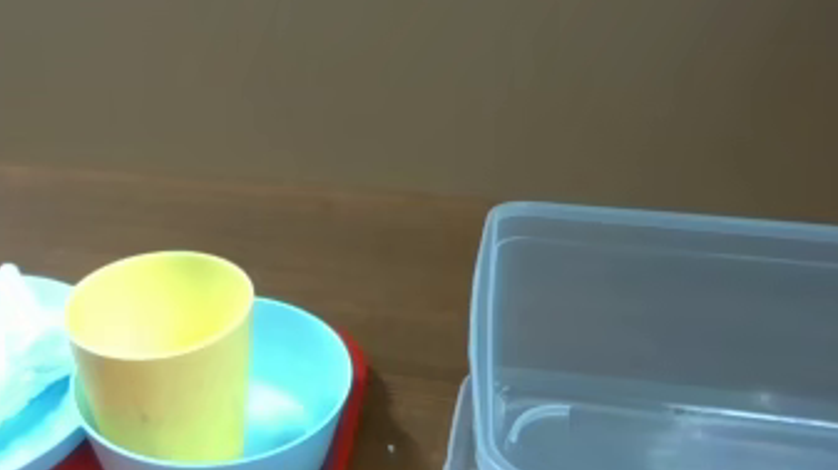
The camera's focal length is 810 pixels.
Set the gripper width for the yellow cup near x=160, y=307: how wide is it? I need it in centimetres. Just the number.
6.3

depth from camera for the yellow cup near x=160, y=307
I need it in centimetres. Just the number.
35.2

